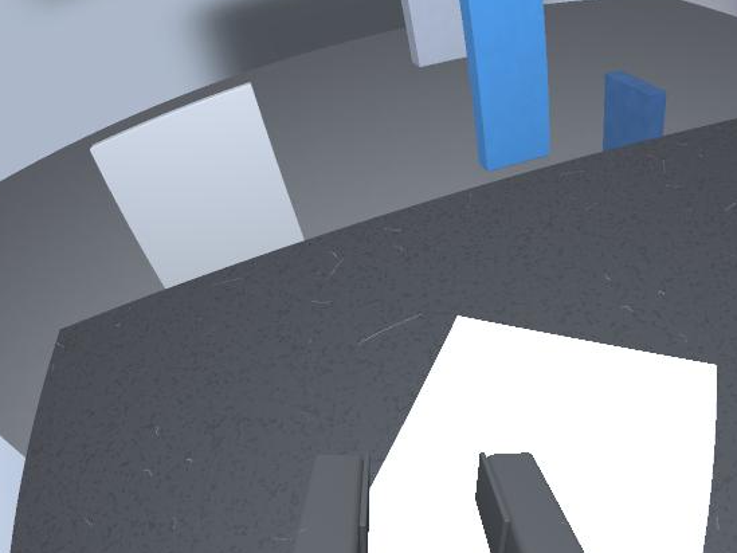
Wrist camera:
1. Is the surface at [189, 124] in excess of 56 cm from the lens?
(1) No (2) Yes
(2) Yes
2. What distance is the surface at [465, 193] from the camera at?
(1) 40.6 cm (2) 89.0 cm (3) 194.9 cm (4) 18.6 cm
(1) 40.6 cm
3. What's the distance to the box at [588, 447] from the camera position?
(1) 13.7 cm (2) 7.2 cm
(1) 13.7 cm
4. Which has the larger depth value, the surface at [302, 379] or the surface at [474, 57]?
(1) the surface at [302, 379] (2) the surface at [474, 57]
(2) the surface at [474, 57]
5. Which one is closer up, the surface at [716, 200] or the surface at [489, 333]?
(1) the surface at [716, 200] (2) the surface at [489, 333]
(2) the surface at [489, 333]
